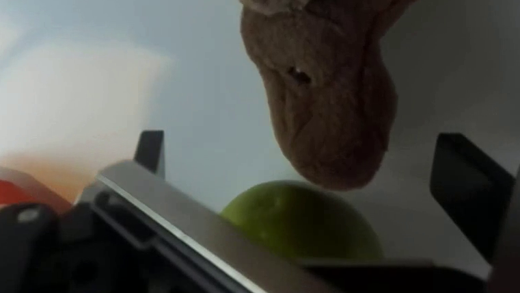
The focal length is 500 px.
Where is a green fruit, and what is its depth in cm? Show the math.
Location: (293, 218)
Opposite edges: (235, 198), (382, 253)
Span in pixels = √((382 − 235)² + (253 − 198)²) = 157 px
Physical span ≈ 5.3 cm
Distance = focal length × physical span ÷ span in pixels = 500 × 5.3 ÷ 157 = 16.9 cm
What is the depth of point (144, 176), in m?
0.120
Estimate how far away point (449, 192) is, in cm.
15.2
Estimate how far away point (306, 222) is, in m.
0.159
